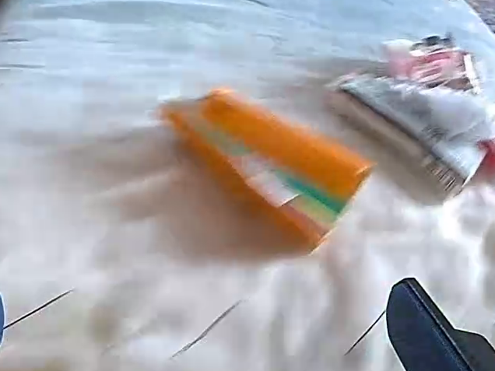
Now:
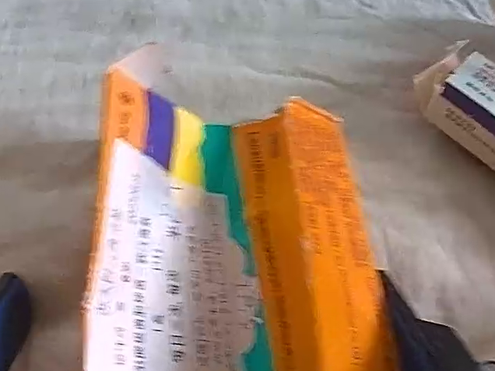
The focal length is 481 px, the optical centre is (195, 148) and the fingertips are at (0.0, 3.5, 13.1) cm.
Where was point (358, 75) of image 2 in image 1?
[299, 83]
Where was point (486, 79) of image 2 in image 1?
[370, 85]
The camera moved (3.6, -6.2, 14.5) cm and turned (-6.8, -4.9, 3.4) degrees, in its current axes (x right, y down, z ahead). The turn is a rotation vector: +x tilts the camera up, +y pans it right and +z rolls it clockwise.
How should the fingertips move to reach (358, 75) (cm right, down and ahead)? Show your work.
Match in image 1: (299, 83)
Lens distortion: small
With the camera's turn undone = (299, 83) rotated by (6.8, 4.9, -3.4) degrees = (340, 14)
Shift in y = 14 − 75 = -61 px
Pixels from centre = 14 − 148 = -134 px
Depth = (focal length × move down − pixels from centre × move ahead) ÷ shift = (481 × (-6.2) − (-134) × 14.5) ÷ (-61) = (-2982.2 − (-1943)) ÷ (-61) = -1039.2 ÷ (-61) = 17.0 cm
Right of the camera ≈ 6.1 cm
Down from the camera ≈ -2.7 cm
Offset = (right, down, depth) − fingertips = (6.1, -2.7, 17.0) − (0.0, 3.5, 13.1) = (6.1, -6.2, 3.9) cm
Is that point where the fingertips would close? no
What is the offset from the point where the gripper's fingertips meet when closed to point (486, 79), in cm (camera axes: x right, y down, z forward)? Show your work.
Match in image 1: (370, 85)
Lens distortion: too large to triangulate
Depth ≈ 14.5 cm
Right of the camera ≈ 10.2 cm
Down from the camera ≈ -2.4 cm
Offset = (right, down, depth) − fingertips = (10.2, -2.4, 14.5) − (0.0, 3.5, 13.1) = (10.2, -5.9, 1.4) cm
Is that point where the fingertips would close? no
